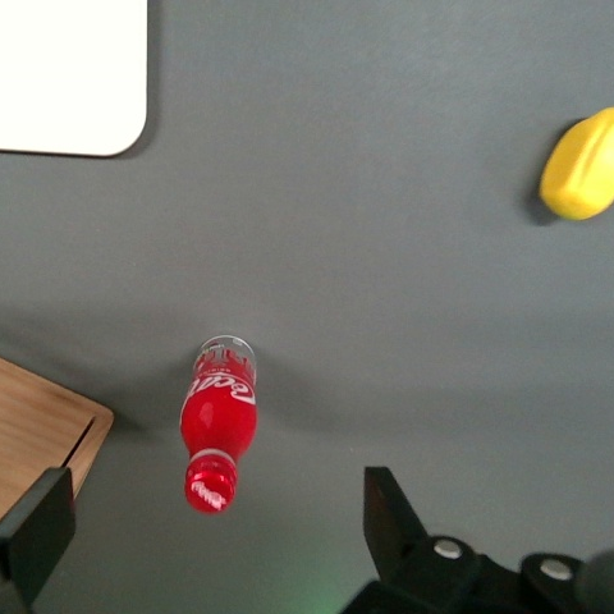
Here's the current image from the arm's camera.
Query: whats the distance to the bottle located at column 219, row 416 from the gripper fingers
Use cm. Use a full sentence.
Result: The distance separating the bottle located at column 219, row 416 from the fingertips is 15.3 cm.
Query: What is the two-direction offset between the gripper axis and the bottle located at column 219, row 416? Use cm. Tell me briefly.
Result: Move the gripper 0.6 cm left and 3.4 cm down.
